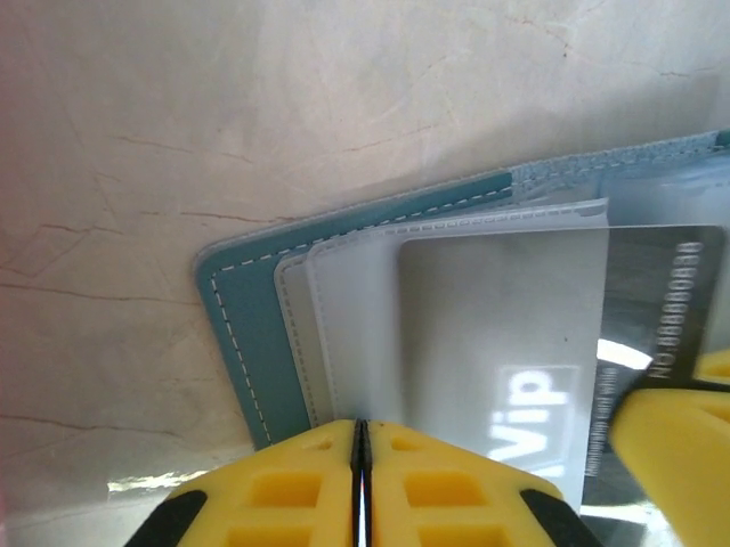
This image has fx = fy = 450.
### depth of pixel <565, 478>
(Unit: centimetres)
10.3 cm

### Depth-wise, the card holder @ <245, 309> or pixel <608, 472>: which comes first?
The card holder @ <245, 309>

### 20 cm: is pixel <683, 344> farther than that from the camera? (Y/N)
N

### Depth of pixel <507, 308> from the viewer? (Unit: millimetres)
82 mm

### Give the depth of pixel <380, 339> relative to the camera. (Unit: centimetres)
8.3 cm

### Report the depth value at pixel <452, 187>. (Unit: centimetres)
8.1 cm

